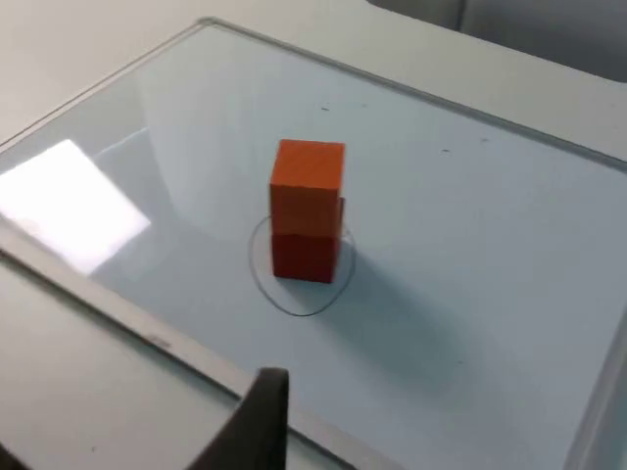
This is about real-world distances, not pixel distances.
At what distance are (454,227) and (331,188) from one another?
16.2 cm

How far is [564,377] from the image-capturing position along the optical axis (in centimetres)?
42.5

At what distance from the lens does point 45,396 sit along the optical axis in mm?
417

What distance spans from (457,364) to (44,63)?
582 mm

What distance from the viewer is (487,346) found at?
0.44 metres

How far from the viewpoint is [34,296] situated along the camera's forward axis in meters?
0.47

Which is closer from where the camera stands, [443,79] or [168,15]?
[443,79]

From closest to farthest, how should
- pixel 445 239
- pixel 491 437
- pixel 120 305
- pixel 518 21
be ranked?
pixel 491 437 < pixel 120 305 < pixel 445 239 < pixel 518 21

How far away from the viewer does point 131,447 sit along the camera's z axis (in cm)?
39.2

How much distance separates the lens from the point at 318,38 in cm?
75.0

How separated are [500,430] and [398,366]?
0.08 m

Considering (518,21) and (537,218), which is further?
(518,21)

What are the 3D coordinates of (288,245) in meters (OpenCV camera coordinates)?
(-0.018, -0.005, 0.450)

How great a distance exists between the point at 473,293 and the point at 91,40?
560 mm

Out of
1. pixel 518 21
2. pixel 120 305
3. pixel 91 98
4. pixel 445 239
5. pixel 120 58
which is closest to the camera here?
pixel 120 305

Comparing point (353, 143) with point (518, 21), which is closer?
point (353, 143)

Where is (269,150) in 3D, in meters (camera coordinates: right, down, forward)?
(-0.042, -0.101, 0.589)

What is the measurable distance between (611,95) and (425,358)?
0.43m

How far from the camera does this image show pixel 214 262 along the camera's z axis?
491 mm

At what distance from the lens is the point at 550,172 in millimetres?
569

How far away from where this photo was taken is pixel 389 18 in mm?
787

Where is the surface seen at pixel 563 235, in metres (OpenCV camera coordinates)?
(0.215, -0.014, 0.515)

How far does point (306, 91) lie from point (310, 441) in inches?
15.78
